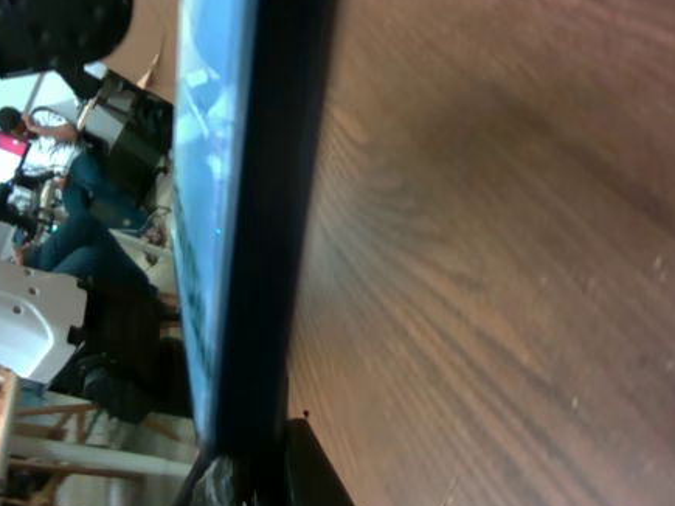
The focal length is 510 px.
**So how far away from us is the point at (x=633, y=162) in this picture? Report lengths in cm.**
26.9 centimeters or so.

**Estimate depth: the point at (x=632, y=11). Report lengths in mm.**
The depth is 300 millimeters.

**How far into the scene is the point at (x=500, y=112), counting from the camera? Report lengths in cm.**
Its depth is about 34.4 centimeters.

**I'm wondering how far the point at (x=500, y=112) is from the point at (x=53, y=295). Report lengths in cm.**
They're about 33.0 centimeters apart.

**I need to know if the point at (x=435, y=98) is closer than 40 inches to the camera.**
Yes

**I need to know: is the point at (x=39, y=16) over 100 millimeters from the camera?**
Yes

